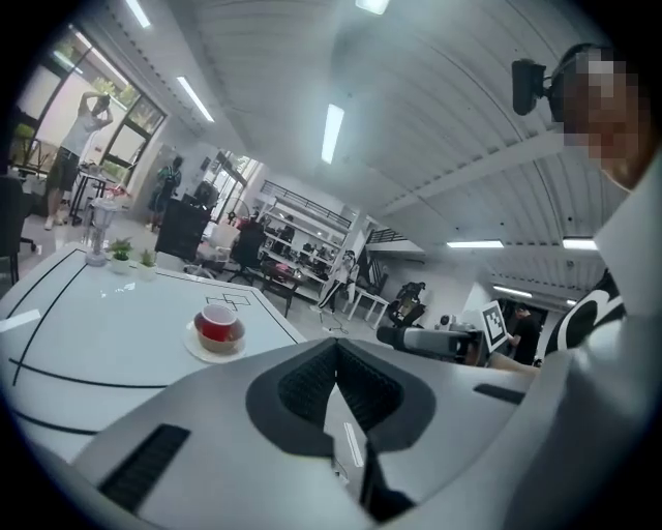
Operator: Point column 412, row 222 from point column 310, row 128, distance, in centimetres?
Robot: They're about 298.0 centimetres apart.
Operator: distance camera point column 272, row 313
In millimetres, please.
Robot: Its depth is about 584 millimetres.
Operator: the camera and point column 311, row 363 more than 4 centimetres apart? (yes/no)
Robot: yes
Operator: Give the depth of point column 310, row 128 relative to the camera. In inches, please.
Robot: About 81.2 inches from the camera.
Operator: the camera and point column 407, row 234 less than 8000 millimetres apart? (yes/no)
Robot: yes
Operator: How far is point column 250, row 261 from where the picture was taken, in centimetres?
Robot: 270.7 centimetres, roughly.
